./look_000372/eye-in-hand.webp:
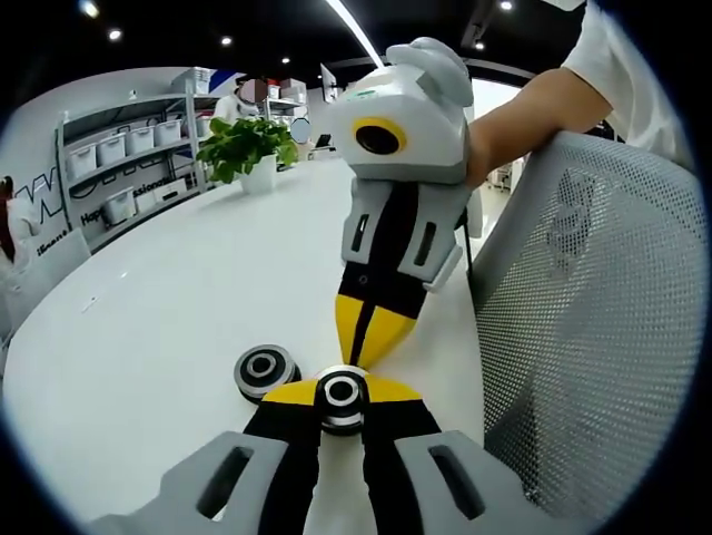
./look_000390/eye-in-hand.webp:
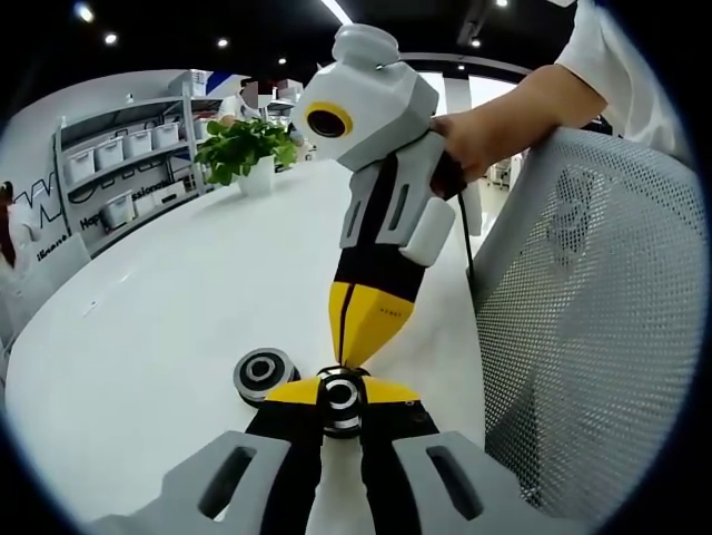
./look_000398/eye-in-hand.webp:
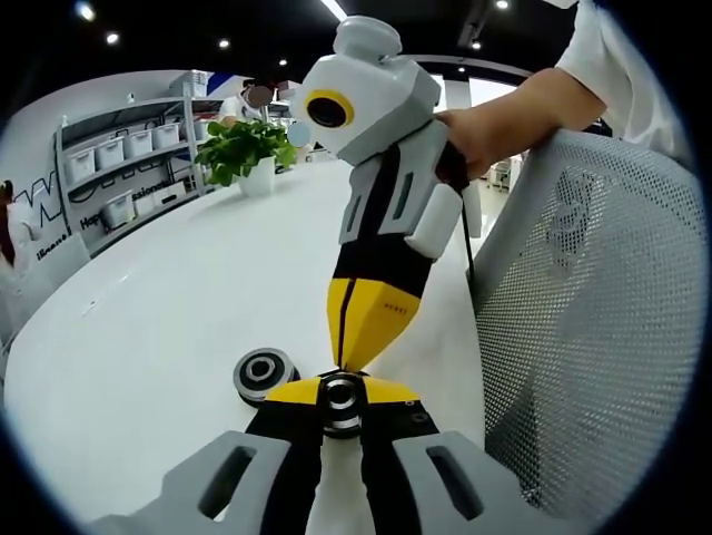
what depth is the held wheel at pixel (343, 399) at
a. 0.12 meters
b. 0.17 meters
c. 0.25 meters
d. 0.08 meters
a.
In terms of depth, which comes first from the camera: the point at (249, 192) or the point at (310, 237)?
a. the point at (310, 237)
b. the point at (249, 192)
a.
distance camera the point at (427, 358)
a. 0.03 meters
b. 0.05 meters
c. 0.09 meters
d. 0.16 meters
d.
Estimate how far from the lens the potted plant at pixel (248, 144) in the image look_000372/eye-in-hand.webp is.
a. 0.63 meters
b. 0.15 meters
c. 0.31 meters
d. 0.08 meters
a.
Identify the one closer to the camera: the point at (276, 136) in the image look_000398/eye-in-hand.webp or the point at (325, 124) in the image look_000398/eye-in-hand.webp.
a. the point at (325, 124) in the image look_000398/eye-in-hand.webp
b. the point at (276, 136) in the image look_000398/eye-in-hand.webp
a.
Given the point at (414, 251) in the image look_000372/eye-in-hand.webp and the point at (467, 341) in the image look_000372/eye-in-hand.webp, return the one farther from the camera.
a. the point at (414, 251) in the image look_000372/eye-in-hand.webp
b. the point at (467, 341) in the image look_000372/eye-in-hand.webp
b.
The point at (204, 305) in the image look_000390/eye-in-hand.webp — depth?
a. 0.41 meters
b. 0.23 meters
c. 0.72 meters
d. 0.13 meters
b.
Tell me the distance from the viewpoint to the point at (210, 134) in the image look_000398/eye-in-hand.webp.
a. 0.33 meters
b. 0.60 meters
b.
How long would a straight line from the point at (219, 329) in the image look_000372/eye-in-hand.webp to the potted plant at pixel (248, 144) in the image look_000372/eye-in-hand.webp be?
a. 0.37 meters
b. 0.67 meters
b.
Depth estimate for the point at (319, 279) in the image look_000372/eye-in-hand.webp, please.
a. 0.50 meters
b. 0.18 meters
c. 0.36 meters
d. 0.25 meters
d.
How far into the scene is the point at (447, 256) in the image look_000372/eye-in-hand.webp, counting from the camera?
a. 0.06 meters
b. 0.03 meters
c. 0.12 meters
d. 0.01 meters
c.
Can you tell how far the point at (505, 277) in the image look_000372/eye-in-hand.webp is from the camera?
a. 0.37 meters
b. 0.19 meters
b.
